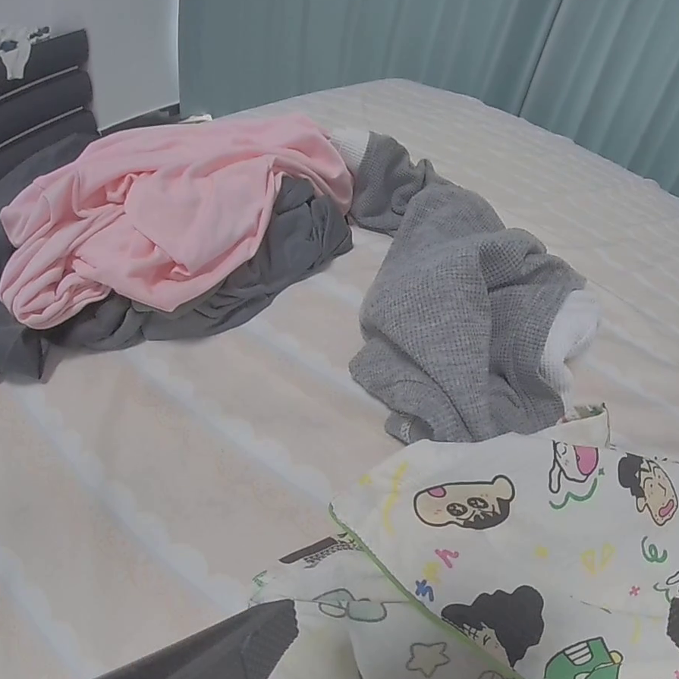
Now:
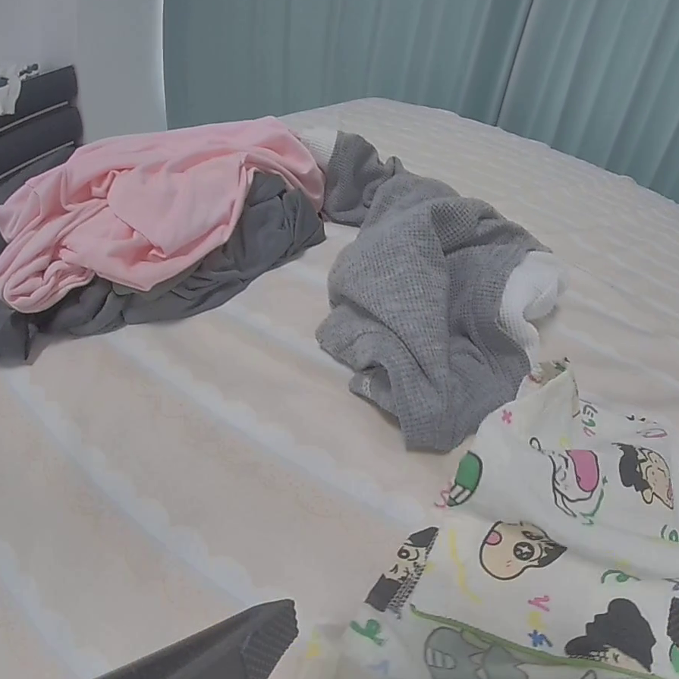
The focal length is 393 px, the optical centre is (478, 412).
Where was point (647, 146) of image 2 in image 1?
[672, 147]
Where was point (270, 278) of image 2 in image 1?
[297, 291]
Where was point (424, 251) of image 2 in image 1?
[470, 296]
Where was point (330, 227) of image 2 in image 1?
[357, 233]
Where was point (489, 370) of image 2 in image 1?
[524, 414]
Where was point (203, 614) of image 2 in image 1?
hidden
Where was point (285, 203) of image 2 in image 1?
[313, 211]
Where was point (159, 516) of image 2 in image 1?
[198, 564]
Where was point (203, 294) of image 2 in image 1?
[228, 312]
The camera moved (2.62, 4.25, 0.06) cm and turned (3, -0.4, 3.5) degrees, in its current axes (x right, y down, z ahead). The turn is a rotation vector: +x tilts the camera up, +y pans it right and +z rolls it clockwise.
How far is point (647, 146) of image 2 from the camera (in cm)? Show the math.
Same point in image 1: (672, 147)
Lens distortion: too large to triangulate
Depth ≈ 110.1 cm
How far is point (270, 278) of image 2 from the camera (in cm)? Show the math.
Same point in image 1: (297, 291)
Lens distortion: too large to triangulate
Depth ≈ 31.1 cm
